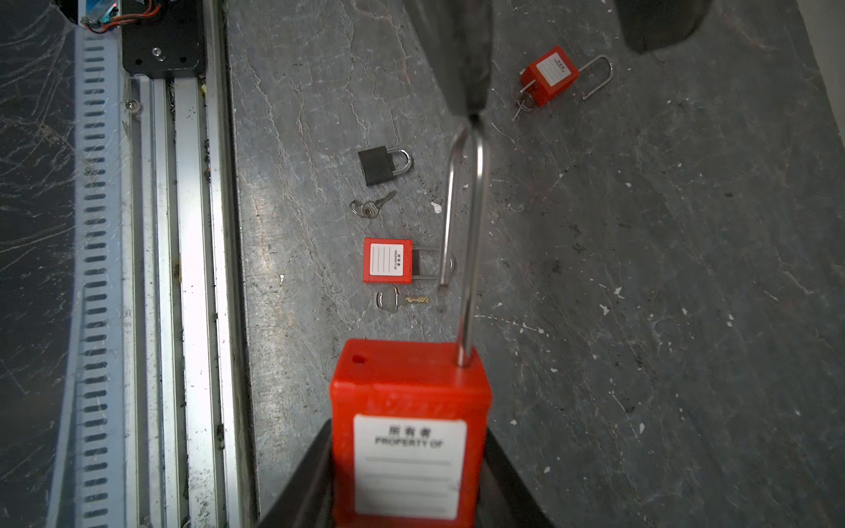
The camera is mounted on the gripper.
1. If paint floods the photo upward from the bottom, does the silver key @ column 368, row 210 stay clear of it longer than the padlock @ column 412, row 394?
yes
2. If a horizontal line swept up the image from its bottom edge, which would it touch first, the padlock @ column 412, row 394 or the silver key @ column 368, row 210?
the padlock
